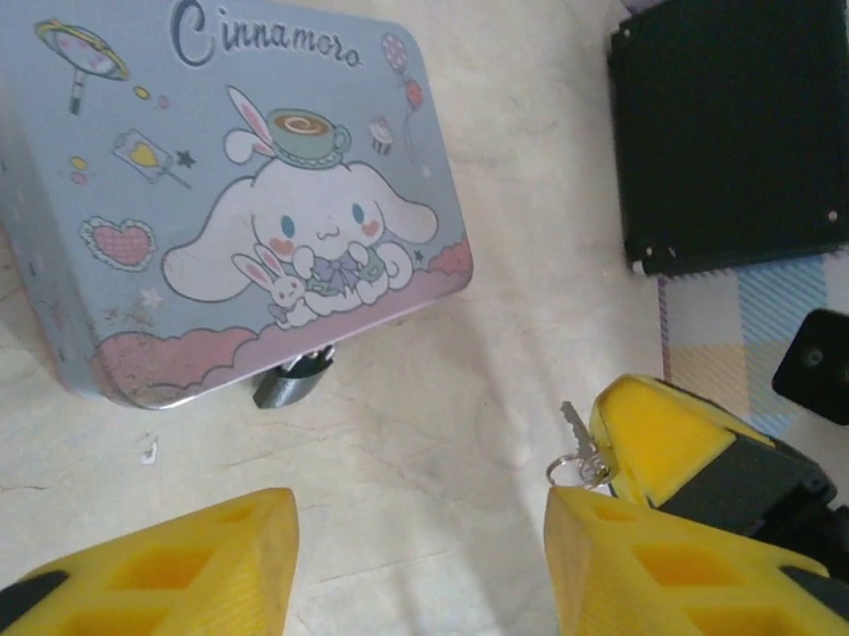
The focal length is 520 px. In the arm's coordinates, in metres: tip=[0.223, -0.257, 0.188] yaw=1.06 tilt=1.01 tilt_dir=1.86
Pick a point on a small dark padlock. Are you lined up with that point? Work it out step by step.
Small dark padlock: at (295, 384)
Going straight down, the gripper lands at: (102, 467)
Gap right in the picture ≈ 0.069 m
Gap up in the picture ≈ 0.034 m
Picture right, in the arm's axes = (cos(yaw), sin(yaw)) = (cos(1.06), sin(1.06)) = (0.489, 0.872)
Picture up, in the arm's axes = (-sin(yaw), cos(yaw)) = (-0.872, 0.489)
Move = gap right × picture right + gap up × picture up = 0.069 × (0.489, 0.872) + 0.034 × (-0.872, 0.489) = (0.004, 0.077) m
Goal = tip + move = (0.223, -0.257) + (0.004, 0.077) = (0.227, -0.180) m
Length of the move = √(0.004² + 0.077²) = 0.077 m
Lined up (within 0.02 m)? 0.077 ≥ 0.02, so no
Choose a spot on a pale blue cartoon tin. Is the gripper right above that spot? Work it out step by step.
Pale blue cartoon tin: at (240, 199)
Going straight down, the gripper lands at: (102, 467)
Gap right in the picture ≈ 0.010 m
Gap up in the picture ≈ 0.091 m
Picture right, in the arm's axes = (cos(yaw), sin(yaw)) = (cos(1.06), sin(1.06)) = (0.489, 0.872)
Picture up, in the arm's axes = (-sin(yaw), cos(yaw)) = (-0.872, 0.489)
Move = gap right × picture right + gap up × picture up = 0.010 × (0.489, 0.872) + 0.091 × (-0.872, 0.489) = (-0.074, 0.053) m
Goal = tip + move = (0.223, -0.257) + (-0.074, 0.053) = (0.149, -0.204) m
Length of the move = √((-0.074)² + 0.053²) = 0.091 m
Lined up (within 0.02 m)? 0.091 ≥ 0.02, so no
